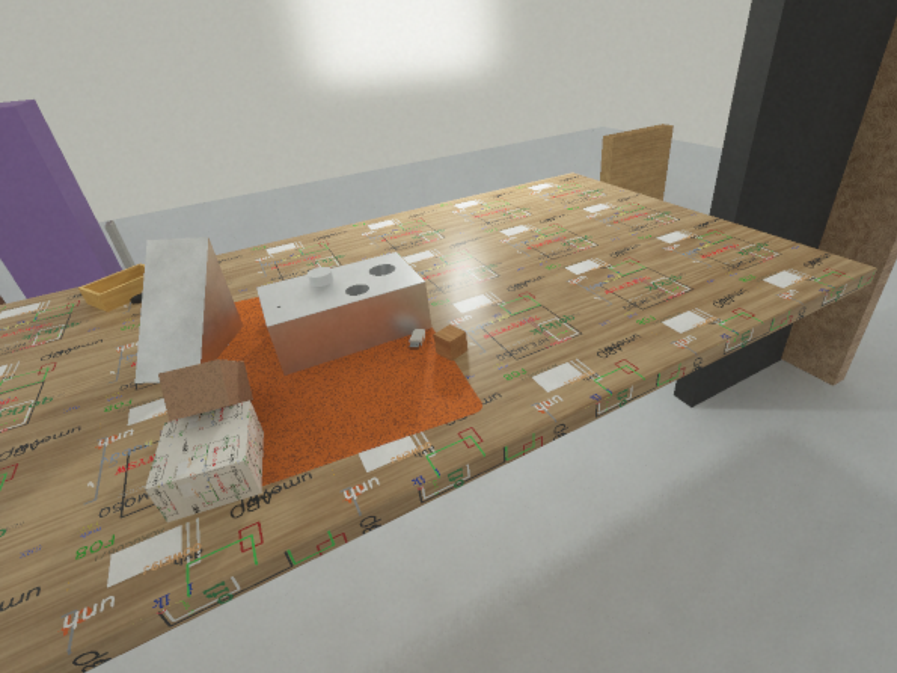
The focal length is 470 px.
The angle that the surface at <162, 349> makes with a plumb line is 42°.
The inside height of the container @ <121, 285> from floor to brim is 25mm.
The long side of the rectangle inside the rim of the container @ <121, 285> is 91mm.
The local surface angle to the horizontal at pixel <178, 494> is 90°.
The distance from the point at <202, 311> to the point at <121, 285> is 287mm.
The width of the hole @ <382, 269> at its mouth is 37mm.
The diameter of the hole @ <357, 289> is 31mm.
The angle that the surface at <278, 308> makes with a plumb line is 90°.
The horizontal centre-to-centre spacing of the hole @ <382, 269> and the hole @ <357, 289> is 61mm.
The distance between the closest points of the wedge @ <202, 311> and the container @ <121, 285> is 179mm.
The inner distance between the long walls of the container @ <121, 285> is 56mm.
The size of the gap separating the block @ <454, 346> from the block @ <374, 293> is 50mm.
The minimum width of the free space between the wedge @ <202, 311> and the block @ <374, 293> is 51mm.
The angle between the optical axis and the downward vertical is 57°.
